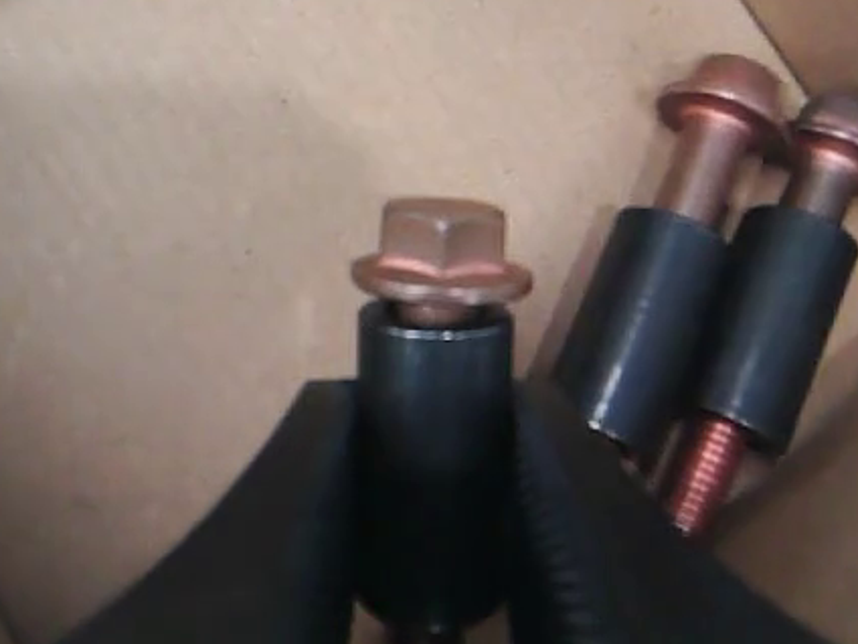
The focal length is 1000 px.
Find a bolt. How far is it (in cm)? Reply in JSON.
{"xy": [727, 112], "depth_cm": 16.1}
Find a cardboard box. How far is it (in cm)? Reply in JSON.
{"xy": [110, 88], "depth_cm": 15.8}
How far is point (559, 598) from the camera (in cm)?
8.2
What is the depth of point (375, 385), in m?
0.105
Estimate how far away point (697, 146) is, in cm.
16.0
